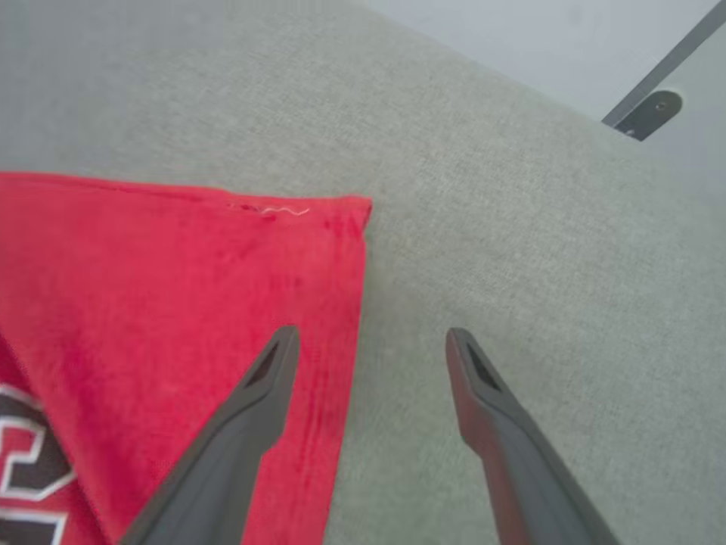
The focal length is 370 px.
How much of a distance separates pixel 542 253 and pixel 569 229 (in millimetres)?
28

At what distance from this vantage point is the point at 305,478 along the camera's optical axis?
17.0 cm

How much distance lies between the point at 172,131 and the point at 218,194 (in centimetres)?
5.5

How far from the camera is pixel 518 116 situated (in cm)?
27.0

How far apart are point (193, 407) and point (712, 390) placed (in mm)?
299

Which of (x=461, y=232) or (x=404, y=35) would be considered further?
(x=404, y=35)

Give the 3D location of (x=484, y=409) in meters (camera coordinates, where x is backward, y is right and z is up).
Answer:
(-0.078, 0.026, -0.029)

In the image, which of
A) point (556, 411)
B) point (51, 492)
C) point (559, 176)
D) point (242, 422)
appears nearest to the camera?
point (242, 422)

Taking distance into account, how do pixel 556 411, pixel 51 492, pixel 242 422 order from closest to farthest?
1. pixel 242 422
2. pixel 51 492
3. pixel 556 411

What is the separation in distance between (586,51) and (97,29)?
45.8 cm

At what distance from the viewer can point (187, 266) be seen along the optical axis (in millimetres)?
190

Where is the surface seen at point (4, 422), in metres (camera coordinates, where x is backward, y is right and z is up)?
(-0.154, -0.157, -0.065)

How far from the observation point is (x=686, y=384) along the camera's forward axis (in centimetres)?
21.4

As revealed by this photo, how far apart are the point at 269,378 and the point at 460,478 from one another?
0.474 feet

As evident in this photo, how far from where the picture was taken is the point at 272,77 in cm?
24.8

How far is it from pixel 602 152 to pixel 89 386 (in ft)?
1.129

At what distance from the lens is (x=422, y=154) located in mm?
242

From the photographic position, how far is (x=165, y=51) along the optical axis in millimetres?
246

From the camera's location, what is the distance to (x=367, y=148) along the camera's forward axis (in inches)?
9.33

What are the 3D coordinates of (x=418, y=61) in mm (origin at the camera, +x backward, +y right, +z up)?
(-275, 40, 150)

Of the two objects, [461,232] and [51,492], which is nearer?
[51,492]

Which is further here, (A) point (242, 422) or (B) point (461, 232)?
(B) point (461, 232)

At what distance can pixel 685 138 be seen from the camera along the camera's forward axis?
48.6 cm
